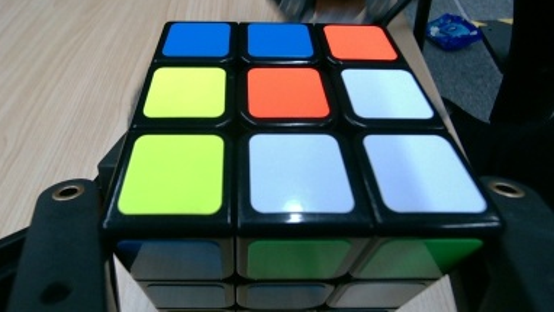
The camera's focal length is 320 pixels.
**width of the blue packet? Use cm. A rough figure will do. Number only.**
16

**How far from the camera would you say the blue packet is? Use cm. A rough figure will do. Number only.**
121

